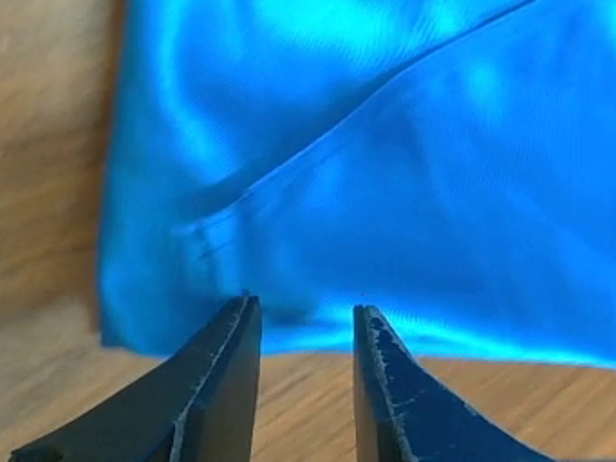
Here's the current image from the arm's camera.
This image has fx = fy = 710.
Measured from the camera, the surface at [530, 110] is 21.5 cm away.
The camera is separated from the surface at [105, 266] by 16.7 cm.
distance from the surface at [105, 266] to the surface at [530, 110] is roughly 13.4 cm
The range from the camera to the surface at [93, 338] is 18.2 cm.
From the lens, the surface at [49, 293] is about 17.4 cm away.
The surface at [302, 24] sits 17.2 cm from the camera.
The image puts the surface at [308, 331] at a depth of 19.7 cm.
